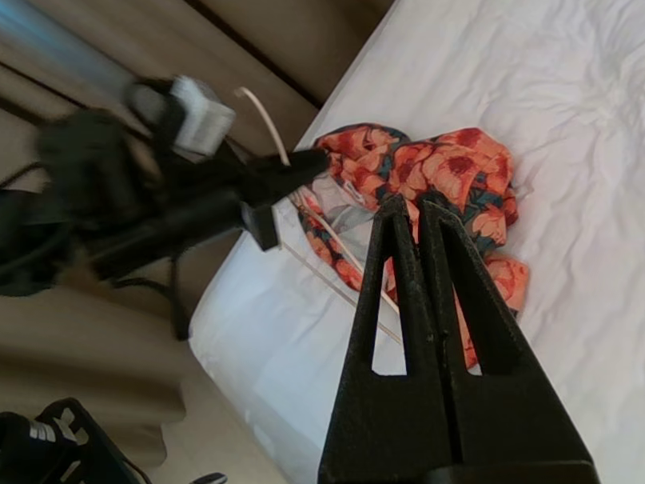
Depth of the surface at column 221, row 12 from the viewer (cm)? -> 124.7 cm.
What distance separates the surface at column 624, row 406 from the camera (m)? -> 0.563 m.
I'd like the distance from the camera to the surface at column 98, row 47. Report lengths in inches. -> 45.2 in.
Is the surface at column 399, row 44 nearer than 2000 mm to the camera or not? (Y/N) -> Y.
